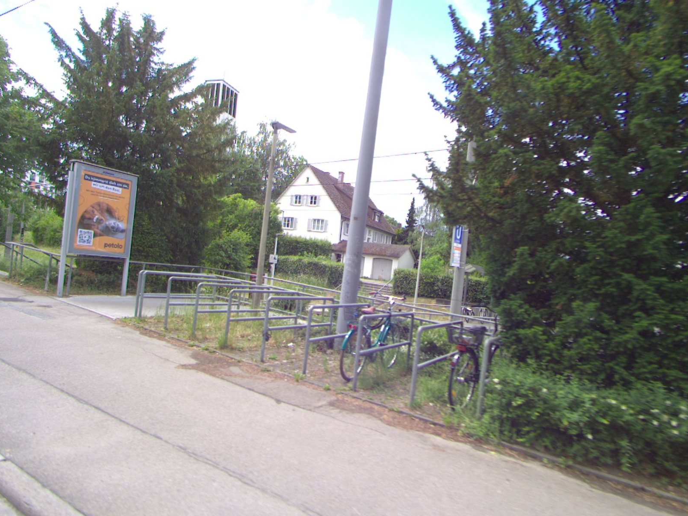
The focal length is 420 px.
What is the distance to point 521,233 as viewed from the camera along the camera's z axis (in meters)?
4.90

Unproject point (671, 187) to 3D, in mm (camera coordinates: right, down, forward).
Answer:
(2959, -608, 3901)

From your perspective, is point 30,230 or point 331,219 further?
point 30,230

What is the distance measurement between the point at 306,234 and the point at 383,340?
146 ft

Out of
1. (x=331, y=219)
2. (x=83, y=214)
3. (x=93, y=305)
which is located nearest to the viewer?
(x=93, y=305)

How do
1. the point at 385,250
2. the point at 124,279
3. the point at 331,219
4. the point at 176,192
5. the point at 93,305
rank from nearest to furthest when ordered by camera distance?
the point at 93,305, the point at 124,279, the point at 176,192, the point at 385,250, the point at 331,219

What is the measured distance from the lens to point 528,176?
4.47 m

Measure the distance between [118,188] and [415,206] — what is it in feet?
193

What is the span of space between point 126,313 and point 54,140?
18.0ft

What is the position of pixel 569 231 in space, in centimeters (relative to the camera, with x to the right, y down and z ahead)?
(227, -25, 433)

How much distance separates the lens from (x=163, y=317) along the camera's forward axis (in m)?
8.17

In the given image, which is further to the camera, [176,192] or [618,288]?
[176,192]

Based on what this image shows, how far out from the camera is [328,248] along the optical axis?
45335mm

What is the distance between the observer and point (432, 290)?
26.2 metres

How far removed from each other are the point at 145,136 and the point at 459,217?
867 cm

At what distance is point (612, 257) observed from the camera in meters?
4.03

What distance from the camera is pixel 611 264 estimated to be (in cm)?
413

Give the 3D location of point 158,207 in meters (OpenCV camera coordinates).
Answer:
(-5.01, -1.30, 11.44)

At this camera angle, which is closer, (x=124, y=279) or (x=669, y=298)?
(x=669, y=298)

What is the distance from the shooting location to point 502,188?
20.1 ft

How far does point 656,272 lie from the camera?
3971 mm

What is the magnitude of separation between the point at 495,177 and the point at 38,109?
1136 centimetres

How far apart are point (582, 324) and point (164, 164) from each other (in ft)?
35.3
